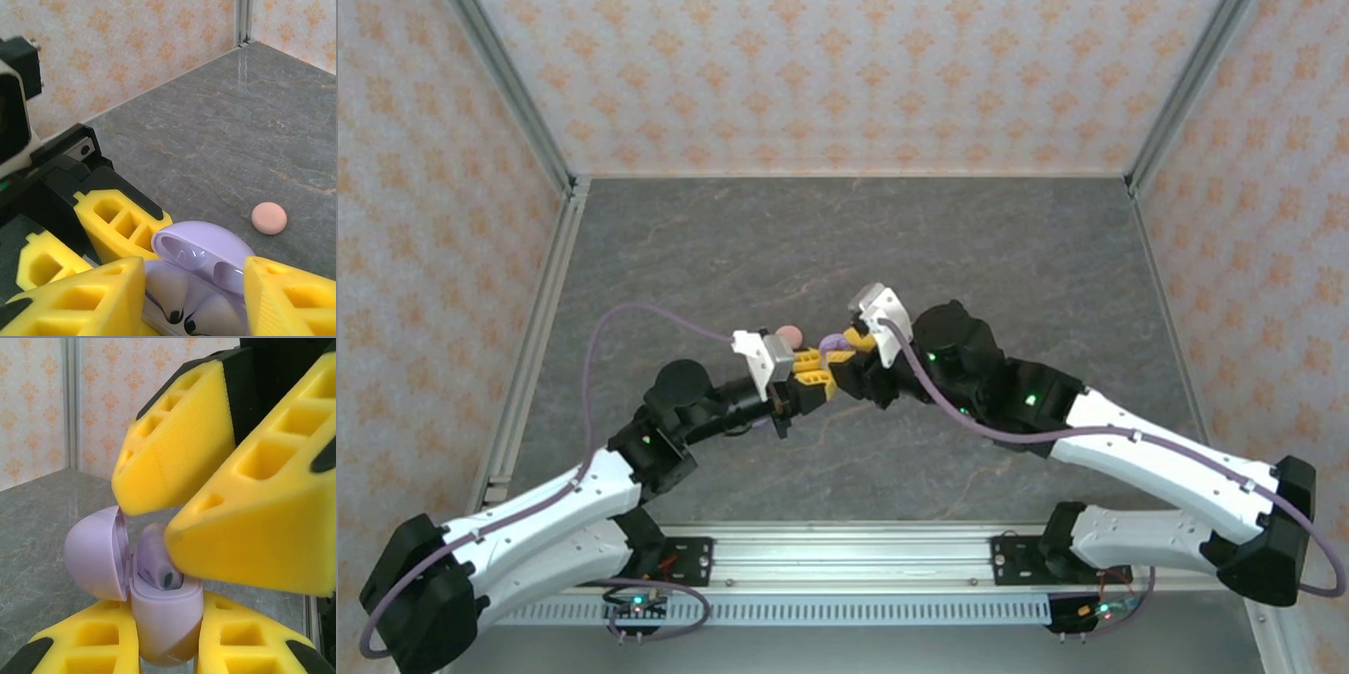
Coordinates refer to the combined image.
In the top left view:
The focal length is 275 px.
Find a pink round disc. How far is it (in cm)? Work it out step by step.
Position in the image: (269, 217)
Edge pixels: (250, 218), (287, 218)
Size in pixels = 287 - 250 = 37 px
True size ~ 5.1 cm
Depth = focal length * true size / size in pixels = 275 * 5.1 / 37 = 37.9 cm
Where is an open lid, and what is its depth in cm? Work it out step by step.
Position in the image: (202, 244)
Edge pixels: (194, 272), (217, 225)
Size in pixels = sqrt((217 - 194)**2 + (272 - 225)**2) = 52 px
True size ~ 2.0 cm
Depth = focal length * true size / size in pixels = 275 * 2.0 / 52 = 10.6 cm
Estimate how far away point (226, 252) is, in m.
0.096
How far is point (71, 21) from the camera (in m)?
0.557
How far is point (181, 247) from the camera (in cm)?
10.3
